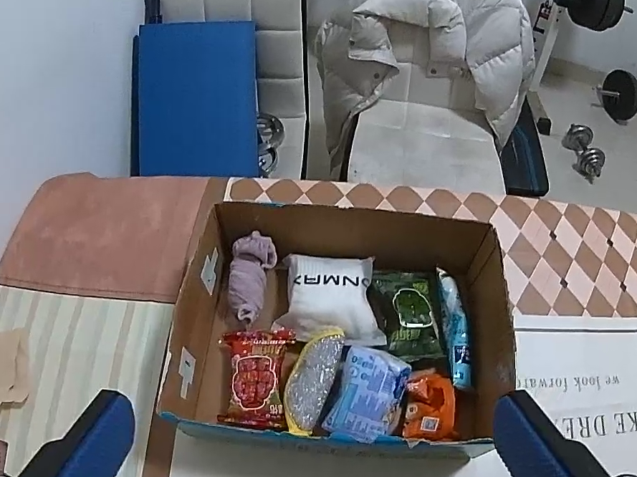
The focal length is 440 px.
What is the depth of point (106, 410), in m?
0.101
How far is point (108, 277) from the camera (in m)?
0.576
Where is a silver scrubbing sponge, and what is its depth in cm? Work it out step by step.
Position in the image: (314, 381)
Edge pixels: (292, 432), (329, 329)
Size in pixels = sqrt((329 - 292)**2 + (432 - 329)**2) = 109 px
True size ~ 11.7 cm
Distance = focal length * true size / size in pixels = 440 * 11.7 / 109 = 47.2 cm
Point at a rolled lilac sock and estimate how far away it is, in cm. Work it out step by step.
Position in the image: (249, 281)
Edge pixels: (235, 318), (261, 233)
Size in pixels = sqrt((261 - 235)**2 + (318 - 233)**2) = 89 px
True size ~ 10.6 cm
Distance = focal length * true size / size in pixels = 440 * 10.6 / 89 = 52.4 cm
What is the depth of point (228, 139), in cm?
100.0
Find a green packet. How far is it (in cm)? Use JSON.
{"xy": [409, 316], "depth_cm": 48.8}
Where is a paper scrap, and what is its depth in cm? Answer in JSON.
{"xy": [2, 370], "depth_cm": 48.7}
